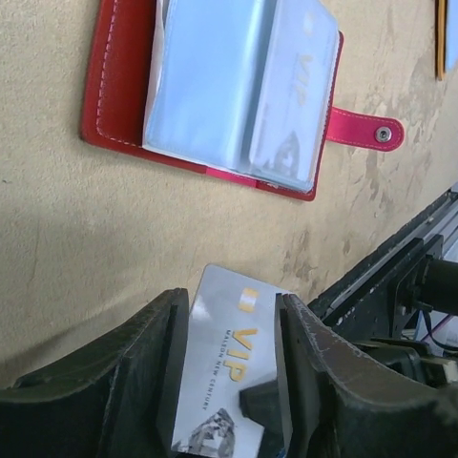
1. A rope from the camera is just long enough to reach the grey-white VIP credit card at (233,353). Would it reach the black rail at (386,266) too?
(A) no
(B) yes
A
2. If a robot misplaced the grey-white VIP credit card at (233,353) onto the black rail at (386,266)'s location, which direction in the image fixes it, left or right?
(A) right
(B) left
B
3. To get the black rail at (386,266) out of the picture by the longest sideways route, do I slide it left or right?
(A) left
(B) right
A
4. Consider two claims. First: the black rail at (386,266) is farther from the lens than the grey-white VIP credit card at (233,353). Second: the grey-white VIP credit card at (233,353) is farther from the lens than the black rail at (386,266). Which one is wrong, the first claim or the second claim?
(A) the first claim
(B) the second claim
B
